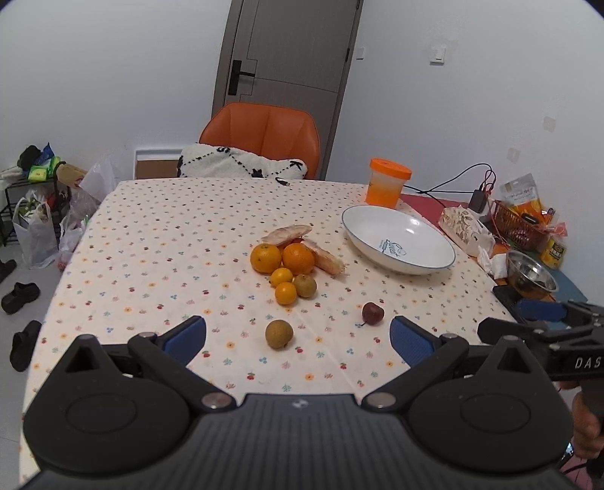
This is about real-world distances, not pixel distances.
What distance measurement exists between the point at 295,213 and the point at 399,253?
0.20 m

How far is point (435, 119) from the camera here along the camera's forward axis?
3.539 feet

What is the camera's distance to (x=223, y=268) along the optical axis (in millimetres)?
342

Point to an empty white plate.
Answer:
(430, 264)

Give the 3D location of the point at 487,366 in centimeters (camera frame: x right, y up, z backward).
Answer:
(5.7, -3.5, -6.6)

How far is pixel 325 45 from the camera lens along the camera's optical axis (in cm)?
149.4

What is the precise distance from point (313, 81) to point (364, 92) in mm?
359

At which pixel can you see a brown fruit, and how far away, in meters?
[278, 334], 0.248 meters

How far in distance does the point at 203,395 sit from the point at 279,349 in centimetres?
20.1

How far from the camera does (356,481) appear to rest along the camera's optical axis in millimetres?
36

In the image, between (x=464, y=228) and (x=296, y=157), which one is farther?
(x=296, y=157)

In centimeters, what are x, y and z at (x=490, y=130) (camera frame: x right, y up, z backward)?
(74.2, 47.2, -82.7)

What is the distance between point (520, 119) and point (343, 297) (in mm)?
979

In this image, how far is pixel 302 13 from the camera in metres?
1.31

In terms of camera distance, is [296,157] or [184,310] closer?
[184,310]

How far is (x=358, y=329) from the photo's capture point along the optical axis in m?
0.29

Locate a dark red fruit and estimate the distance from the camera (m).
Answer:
(373,313), 0.297 m

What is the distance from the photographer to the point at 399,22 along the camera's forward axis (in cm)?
111.5

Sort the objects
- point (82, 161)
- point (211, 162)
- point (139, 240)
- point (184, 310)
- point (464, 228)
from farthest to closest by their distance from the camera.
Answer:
1. point (82, 161)
2. point (211, 162)
3. point (464, 228)
4. point (139, 240)
5. point (184, 310)

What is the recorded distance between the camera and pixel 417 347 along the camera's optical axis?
0.11 meters
